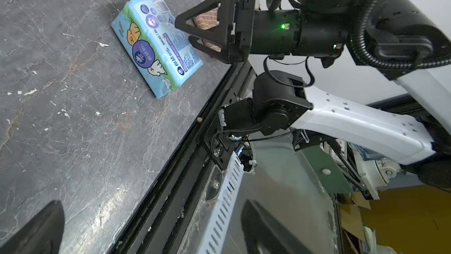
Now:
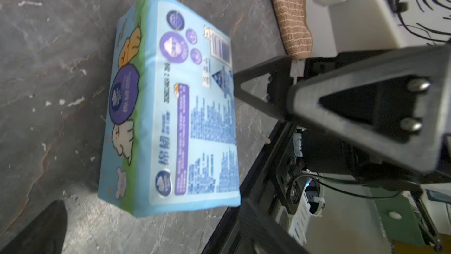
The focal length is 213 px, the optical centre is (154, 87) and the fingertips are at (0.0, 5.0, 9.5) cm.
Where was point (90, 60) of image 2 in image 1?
[39, 64]
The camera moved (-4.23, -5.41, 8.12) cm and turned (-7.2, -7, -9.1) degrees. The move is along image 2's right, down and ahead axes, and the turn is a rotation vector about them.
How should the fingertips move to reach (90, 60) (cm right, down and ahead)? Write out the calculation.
Match in image 1: (39, 64)
Lens distortion: small
Corrected for the turn = (39, 64) rotated by (7.2, 7, 9.1) degrees = (75, 23)
Parallax in y = 23 - 60 = -37 px
Pixels from centre = 23 - 87 = -64 px
Depth = (focal length * move down - pixels from centre * move ahead) / parallax = (213 * (-5.41) - (-64) * 8.12) / (-37) = (-1152.33 - (-519.68)) / (-37) = -632.65 / (-37) = 17.1 cm
Right of the camera ≈ -5.1 cm
Down from the camera ≈ -2.0 cm
Offset = (right, down, depth) - fingertips = (-5.1, -2.0, 17.1) - (0.0, 5.0, 9.5) = (-5.1, -7.0, 7.6) cm
If I closed now, would that point be between the fingertips? no
